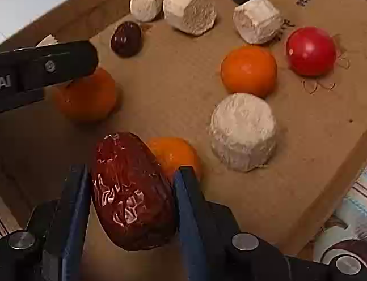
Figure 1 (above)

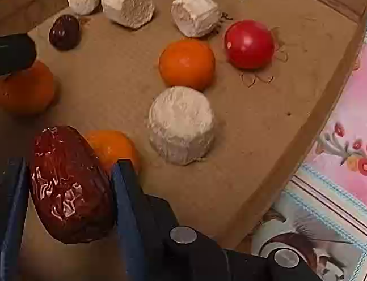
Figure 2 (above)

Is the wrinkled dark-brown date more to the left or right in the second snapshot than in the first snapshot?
left
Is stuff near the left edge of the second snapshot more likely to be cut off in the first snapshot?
no
